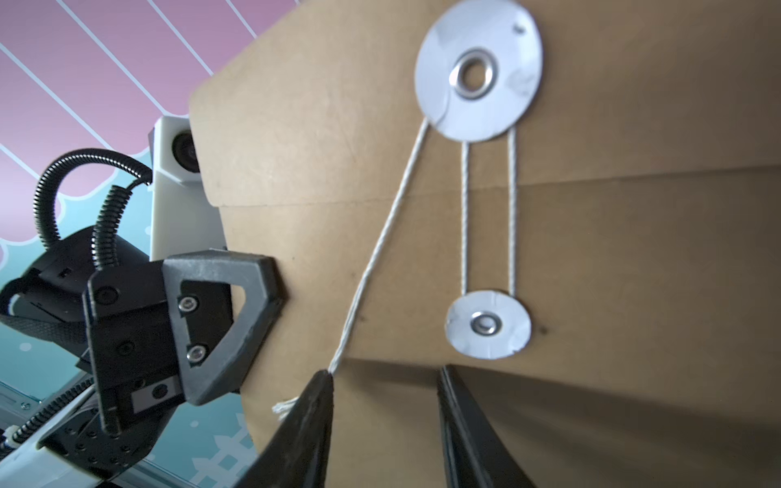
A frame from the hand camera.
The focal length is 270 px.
From the camera's perspective on the wrist, up or down to point at the small disc at (x=484, y=34)?
Up.
So is the small disc at (x=484, y=34) left of the fingers, or right of them?
Right.
